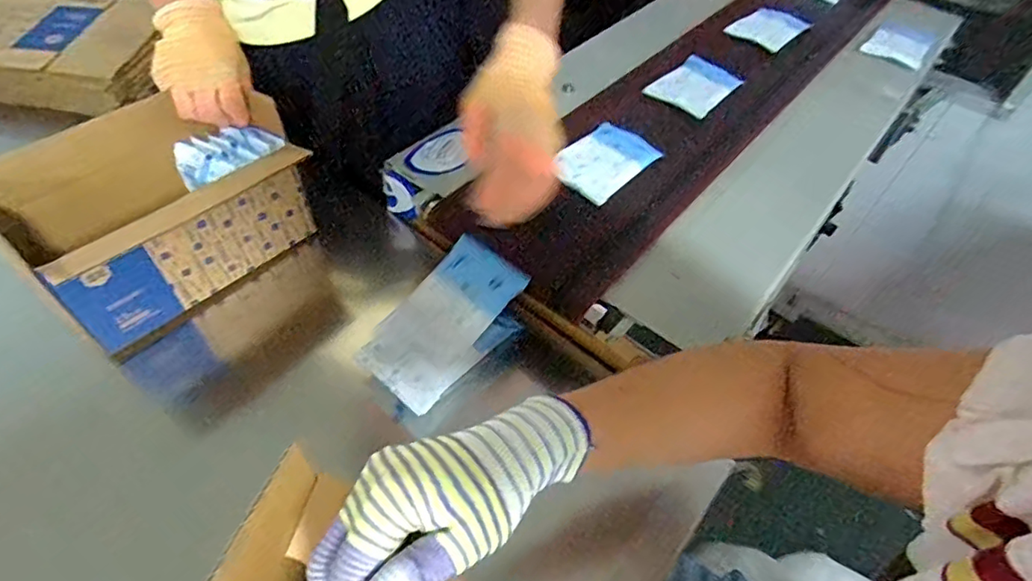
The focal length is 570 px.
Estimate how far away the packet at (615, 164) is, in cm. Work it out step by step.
Opposite edges: (569, 187), (636, 134)
Real size: about 10.0 cm
Apparent size = sqrt((636 - 569)^2 + (187 - 134)^2) = 85 px
Distance from the camera = focal length * real size / apparent size = 570 * 10.0 / 85 = 67.1 cm
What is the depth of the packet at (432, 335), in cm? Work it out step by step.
Opposite edges: (509, 263), (389, 391)
Real size: about 16.8 cm
Apparent size = sqrt((509 - 389)^2 + (391 - 263)^2) = 175 px
Distance from the camera = focal length * real size / apparent size = 570 * 16.8 / 175 = 54.7 cm
